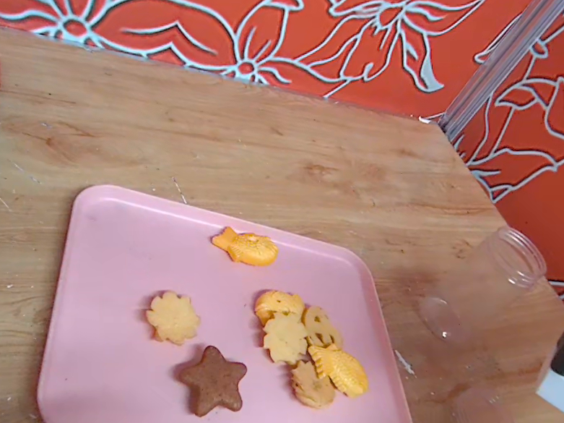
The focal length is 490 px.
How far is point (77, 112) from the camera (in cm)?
48.7
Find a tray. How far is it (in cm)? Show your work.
Location: (137, 249)
Edge pixels: (53, 306), (399, 375)
Span in pixels = sqrt((399 - 53)^2 + (375 - 306)^2) = 353 px
Physical span: about 31.0 cm
Depth = focal length * physical span / span in pixels = 490 * 31.0 / 353 = 43.0 cm
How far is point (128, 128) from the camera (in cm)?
50.9
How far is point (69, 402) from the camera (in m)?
0.322
